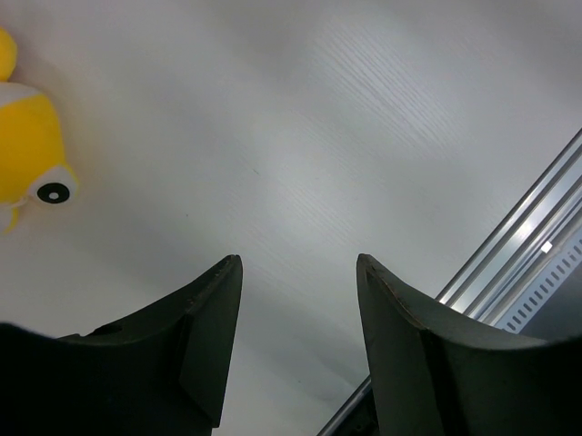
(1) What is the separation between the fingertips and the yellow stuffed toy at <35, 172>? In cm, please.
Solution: It's 26.2 cm.
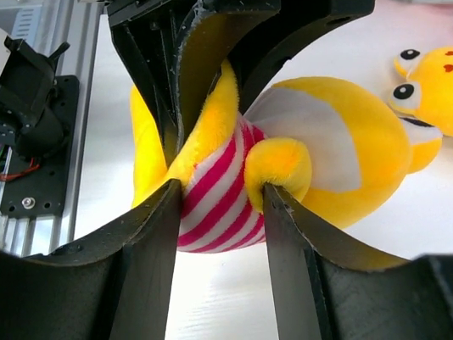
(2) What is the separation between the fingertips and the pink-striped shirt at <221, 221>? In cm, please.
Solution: It's 1.7 cm.
